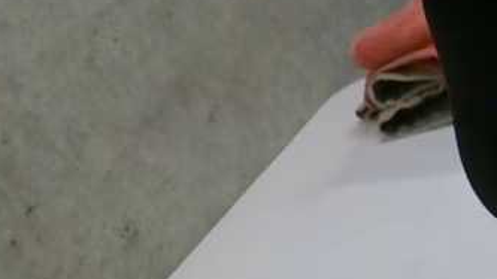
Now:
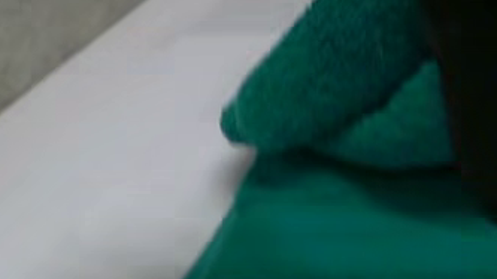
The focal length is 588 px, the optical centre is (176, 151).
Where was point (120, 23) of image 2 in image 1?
[253, 185]
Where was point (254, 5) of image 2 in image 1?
[385, 151]
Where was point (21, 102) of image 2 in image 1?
[179, 271]
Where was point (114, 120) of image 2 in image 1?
[287, 277]
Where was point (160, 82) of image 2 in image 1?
[322, 235]
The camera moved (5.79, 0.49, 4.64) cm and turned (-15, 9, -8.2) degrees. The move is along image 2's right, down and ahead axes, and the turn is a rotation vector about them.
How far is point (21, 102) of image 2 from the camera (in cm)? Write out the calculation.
In image 1: (179, 271)
Lens distortion: small
Without the rotation = (179, 271) rotated by (15, -9, 8.2) degrees = (80, 109)
Disparity in x = 80 - 21 = 59 px
Pixels from centre = 80 - 176 = -96 px
Depth = (focal length · move right - pixels from centre · move ahead) / disparity = (588 · 5.79 - (-96) · 4.64) / 59 = (3404.52 - (-445.44)) / 59 = 3849.96 / 59 = 65.3 cm
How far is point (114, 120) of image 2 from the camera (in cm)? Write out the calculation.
In image 1: (287, 277)
Lens distortion: small
Without the rotation = (287, 277) rotated by (15, -9, 8.2) degrees = (184, 128)
Disparity in x = 184 - 114 = 70 px
Pixels from centre = 184 - 176 = 8 px
Depth = (focal length · move right - pixels from centre · move ahead) / disparity = (588 · 5.79 - 8 · 4.64) / 70 = (3404.52 - 37.12) / 70 = 3367.4 / 70 = 48.1 cm
